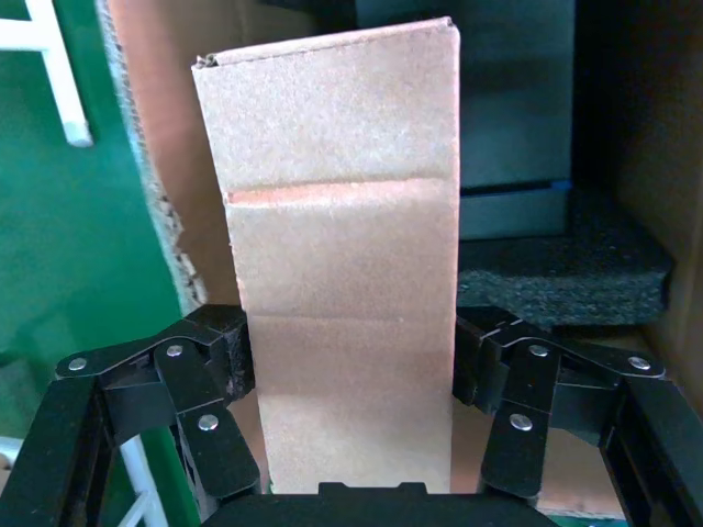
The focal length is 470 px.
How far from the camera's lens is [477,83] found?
0.465 metres

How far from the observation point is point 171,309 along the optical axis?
1.343 metres

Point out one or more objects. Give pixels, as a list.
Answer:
- carton [339,221]

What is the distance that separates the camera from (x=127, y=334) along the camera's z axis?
140.3 centimetres

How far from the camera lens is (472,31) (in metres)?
0.450

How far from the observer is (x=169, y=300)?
133.3cm

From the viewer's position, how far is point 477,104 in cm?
47.2
